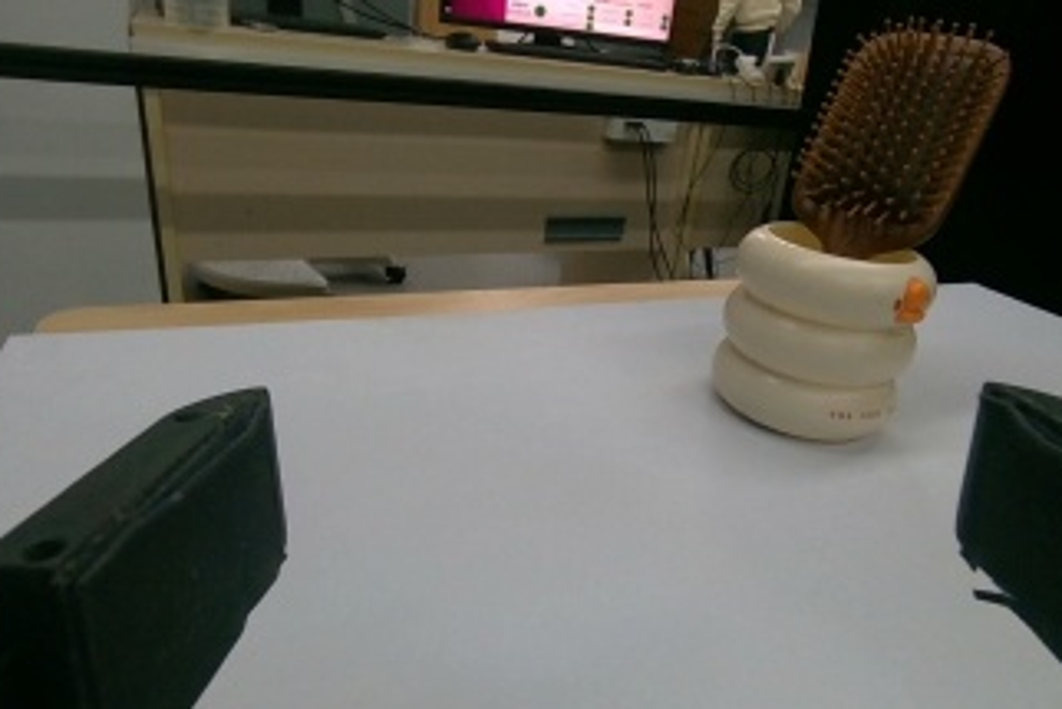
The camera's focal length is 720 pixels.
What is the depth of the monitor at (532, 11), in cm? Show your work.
Physical span ≈ 58.8 cm
Endpoints: (440, 11), (671, 11)
Span in pixels = 671 - 440 = 231 px
Distance from the camera = focal length * physical span / span in pixels = 720 * 58.8 / 231 = 183.3 cm
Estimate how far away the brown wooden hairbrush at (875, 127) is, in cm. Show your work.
Physical span ≈ 8.0 cm
Endpoints: (827, 105), (964, 169)
Span in pixels = sqrt((964 - 827)^2 + (169 - 105)^2) = 151 px
Distance from the camera = focal length * physical span / span in pixels = 720 * 8.0 / 151 = 38.1 cm
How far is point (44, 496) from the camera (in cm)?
27.3
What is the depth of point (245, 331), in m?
0.430
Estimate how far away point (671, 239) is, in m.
1.789
